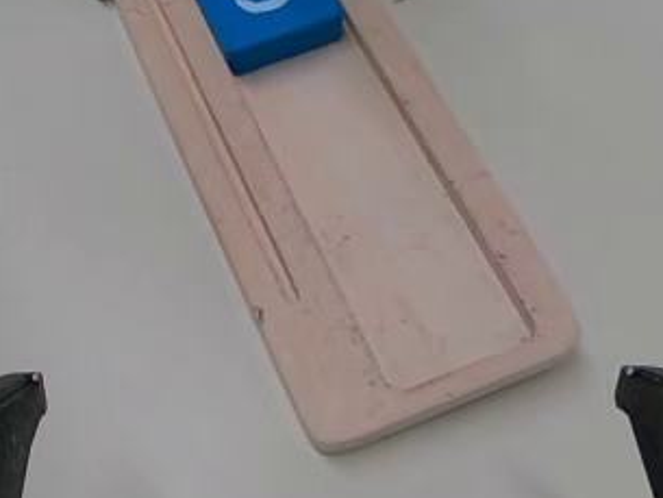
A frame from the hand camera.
Q1. Measure how far pixel 161,309 and pixel 205,90 are from each other.
A: 6.2 centimetres
B: 3.4 centimetres
A1. A: 6.2 centimetres

Q2. Could you estimate how far pixel 301,431 is from the camera?
A: 18.8 centimetres
B: 12.1 centimetres
A2. A: 18.8 centimetres

Q3. How far is pixel 503,338 from me, looking through this camera?
A: 19.9 centimetres
B: 13.0 centimetres
A3. A: 19.9 centimetres

Q4. What is the depth value of pixel 205,90?
A: 22.5 centimetres
B: 108.4 centimetres
C: 49.4 centimetres
D: 10.3 centimetres
A4. A: 22.5 centimetres

Q5. Please tell me the depth of pixel 161,309 as seen from the camera.
A: 19.9 centimetres
B: 64.6 centimetres
C: 35.9 centimetres
D: 116.5 centimetres
A5. A: 19.9 centimetres

Q6. In this image, is pixel 511,312 over 10 centimetres away from the camera?
A: No
B: Yes
A6. B: Yes

